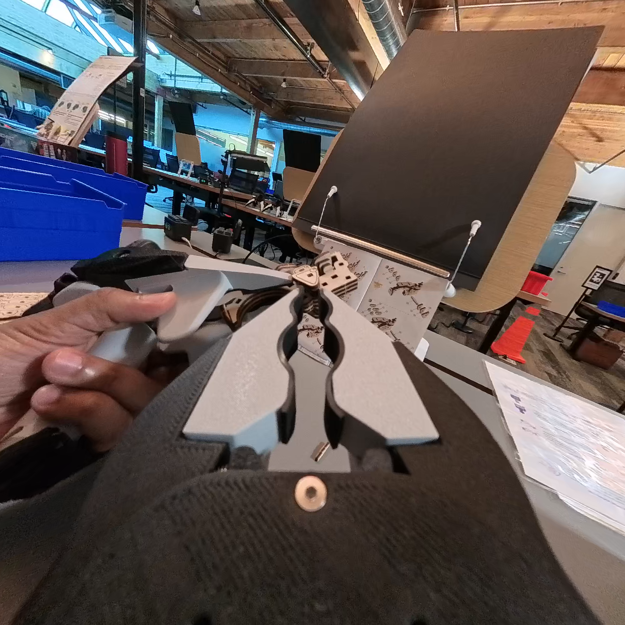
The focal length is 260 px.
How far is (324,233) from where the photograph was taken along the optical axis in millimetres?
403

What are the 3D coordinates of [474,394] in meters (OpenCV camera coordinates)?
(0.238, 0.120, 0.386)

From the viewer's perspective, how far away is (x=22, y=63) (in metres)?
4.409

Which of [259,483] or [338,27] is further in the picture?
[338,27]

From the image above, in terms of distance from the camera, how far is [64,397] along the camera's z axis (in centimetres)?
12.0

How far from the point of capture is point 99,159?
3.293 m

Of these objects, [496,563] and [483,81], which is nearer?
[496,563]

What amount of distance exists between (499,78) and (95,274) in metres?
0.562

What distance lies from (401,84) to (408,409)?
56.3 centimetres

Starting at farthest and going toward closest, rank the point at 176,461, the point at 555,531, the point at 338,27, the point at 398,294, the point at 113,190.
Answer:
the point at 338,27, the point at 113,190, the point at 398,294, the point at 555,531, the point at 176,461

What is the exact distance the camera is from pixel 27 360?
0.123m

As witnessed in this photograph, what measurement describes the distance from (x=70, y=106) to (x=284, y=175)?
1226 mm

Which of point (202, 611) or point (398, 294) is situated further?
point (398, 294)

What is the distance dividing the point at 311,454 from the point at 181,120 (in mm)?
2987

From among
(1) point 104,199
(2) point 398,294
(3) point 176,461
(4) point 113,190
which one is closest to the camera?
(3) point 176,461

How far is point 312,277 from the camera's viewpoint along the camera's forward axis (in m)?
0.156

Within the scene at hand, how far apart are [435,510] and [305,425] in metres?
0.217

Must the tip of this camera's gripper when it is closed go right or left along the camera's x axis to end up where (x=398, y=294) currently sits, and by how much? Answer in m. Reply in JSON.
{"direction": "right", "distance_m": 0.111}

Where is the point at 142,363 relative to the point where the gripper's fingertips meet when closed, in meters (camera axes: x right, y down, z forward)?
(-0.105, 0.046, 0.009)

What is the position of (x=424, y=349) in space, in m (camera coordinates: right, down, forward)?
(0.203, 0.067, 0.472)

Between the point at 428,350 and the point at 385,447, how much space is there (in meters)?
0.469

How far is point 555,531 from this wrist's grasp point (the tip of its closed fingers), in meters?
0.287

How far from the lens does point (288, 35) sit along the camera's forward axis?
3782 millimetres

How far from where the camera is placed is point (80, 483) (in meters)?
0.161

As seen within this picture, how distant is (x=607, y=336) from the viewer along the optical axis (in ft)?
11.616

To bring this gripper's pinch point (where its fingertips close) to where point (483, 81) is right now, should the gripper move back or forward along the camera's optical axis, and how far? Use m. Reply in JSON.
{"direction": "forward", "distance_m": 0.237}

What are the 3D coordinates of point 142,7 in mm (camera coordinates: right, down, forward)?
(-747, -1338, 1152)
